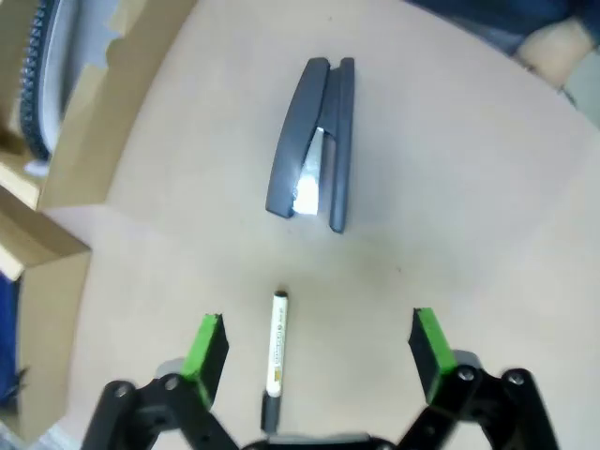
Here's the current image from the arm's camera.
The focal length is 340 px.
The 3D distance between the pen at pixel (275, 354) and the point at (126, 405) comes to 18.9 cm.
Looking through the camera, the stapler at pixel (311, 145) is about 22.3 cm away.
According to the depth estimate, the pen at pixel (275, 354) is 26.2 cm from the camera.
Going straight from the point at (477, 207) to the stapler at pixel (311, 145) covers 13.8 cm.
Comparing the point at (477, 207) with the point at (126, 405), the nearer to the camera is the point at (126, 405).
